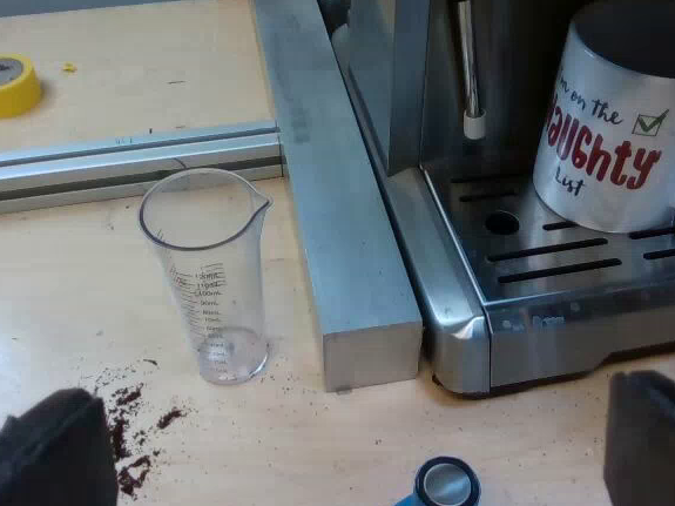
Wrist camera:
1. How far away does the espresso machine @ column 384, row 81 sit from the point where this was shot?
41 cm
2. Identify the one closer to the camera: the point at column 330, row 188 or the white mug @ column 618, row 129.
the white mug @ column 618, row 129
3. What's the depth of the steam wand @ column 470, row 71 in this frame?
38 cm
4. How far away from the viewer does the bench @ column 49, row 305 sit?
43 cm
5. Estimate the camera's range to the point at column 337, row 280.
38 cm
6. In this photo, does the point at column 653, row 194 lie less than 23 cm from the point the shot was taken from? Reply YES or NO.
NO
